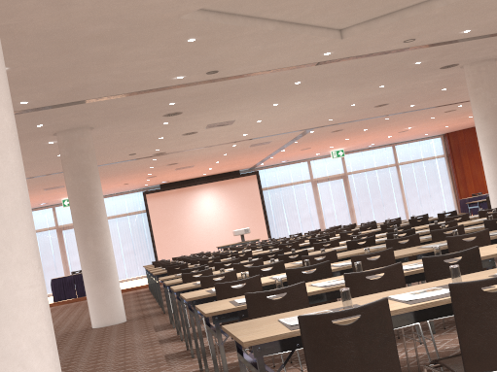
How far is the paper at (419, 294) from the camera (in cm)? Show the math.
Endpoints: (391, 299), (448, 288)
Real size ≈ 32.4 cm
Apparent size = √((448 − 391)² + (299 − 288)²) = 58 px
Focal length ≈ 860 px
Distance from the camera = focal length × real size ÷ apparent size = 860 × 32.4 ÷ 58 = 480.4 cm
